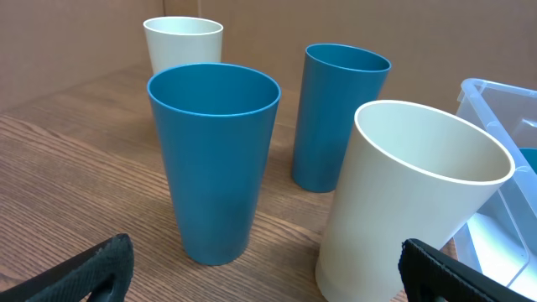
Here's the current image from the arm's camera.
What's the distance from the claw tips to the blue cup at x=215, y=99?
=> 6.6 inches
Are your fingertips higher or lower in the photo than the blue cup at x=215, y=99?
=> lower
